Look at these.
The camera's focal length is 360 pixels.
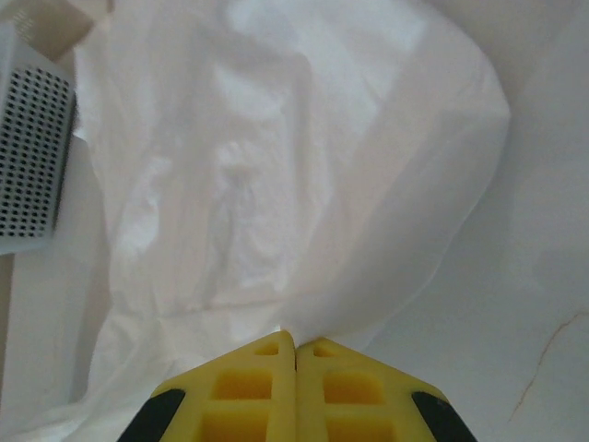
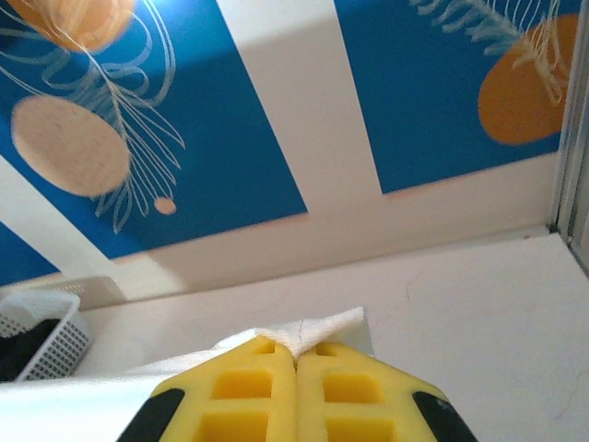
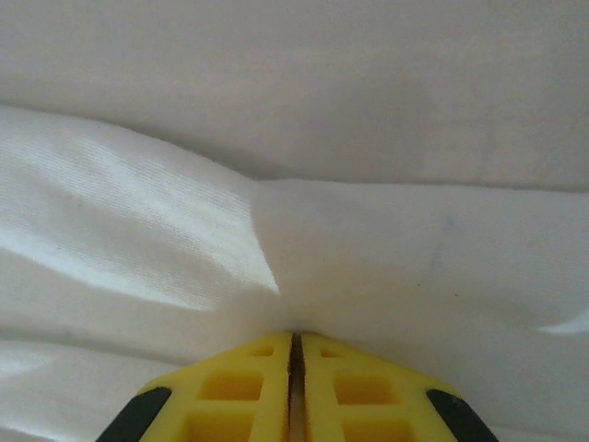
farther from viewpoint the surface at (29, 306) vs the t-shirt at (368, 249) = the surface at (29, 306)
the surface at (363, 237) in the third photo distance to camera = 3.2 in
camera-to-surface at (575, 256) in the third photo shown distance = 3.0 in
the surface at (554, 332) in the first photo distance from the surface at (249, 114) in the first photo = 11.3 in
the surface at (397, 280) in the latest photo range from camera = 3.2 in
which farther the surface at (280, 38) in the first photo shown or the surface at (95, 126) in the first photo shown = the surface at (95, 126) in the first photo shown
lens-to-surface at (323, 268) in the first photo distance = 10.7 in
